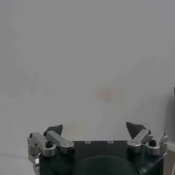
Is it more than 200 centimeters from the camera to pixel (136,78)? Answer yes or no.
No.
Could you work out the distance between pixel (76,70) and pixel (120,86)? (in cm) No need to be exact. Number only.
23
Pixel (76,70) is how far from the camera? (in cm) No need to be exact. Number only.
76
Report the depth value at pixel (154,76). (in cm) No need to be exact. Number only.
80
Are the camera and pixel (120,86) separated by more than 200 centimeters? Answer yes or no.
No.
Please determine how far apart pixel (10,35) and pixel (136,78) are. (in cm) No need to be exact. Number only.
65
